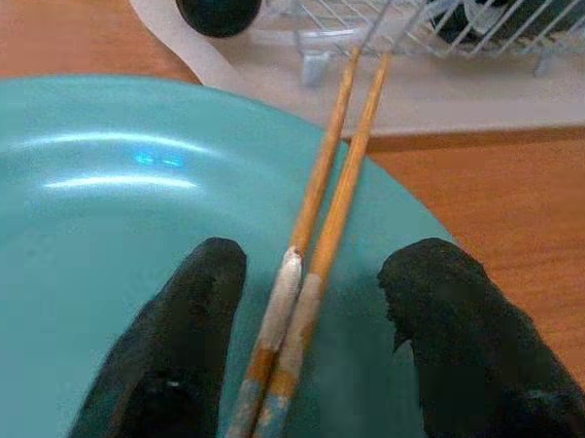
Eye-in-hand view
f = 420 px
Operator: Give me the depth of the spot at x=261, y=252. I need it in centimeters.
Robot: 14.5
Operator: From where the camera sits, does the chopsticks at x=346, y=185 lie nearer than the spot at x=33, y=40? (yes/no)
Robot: yes
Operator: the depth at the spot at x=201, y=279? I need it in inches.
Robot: 3.2
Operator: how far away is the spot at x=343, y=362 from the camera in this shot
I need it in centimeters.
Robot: 11.9
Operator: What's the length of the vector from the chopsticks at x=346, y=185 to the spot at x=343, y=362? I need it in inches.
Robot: 2.4
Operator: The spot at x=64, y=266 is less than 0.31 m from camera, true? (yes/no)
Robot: yes
